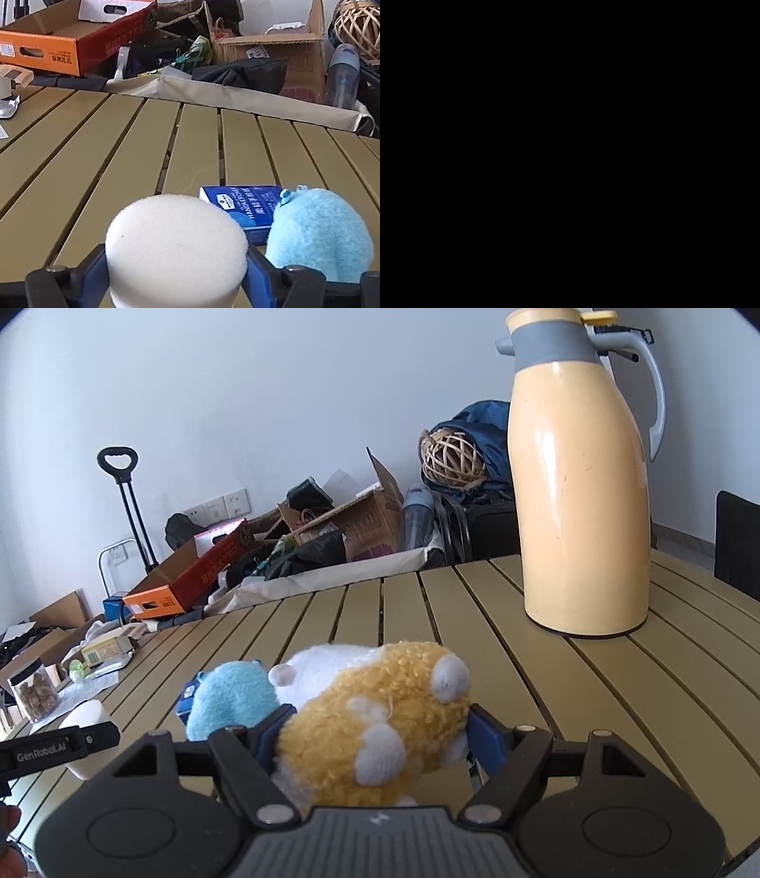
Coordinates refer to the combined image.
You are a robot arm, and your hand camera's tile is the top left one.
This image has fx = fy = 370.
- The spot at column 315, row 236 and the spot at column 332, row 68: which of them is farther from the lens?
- The spot at column 332, row 68, it's more distant.
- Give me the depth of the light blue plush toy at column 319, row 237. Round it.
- It's 23 cm away.
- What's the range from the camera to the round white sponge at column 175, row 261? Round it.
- The camera is 12 cm from the round white sponge at column 175, row 261.
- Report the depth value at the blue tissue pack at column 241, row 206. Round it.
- I'd estimate 28 cm.
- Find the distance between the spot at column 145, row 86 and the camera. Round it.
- 63 cm.
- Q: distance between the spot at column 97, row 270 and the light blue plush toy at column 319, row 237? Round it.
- approx 16 cm
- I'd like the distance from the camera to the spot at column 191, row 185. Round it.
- 35 cm from the camera.
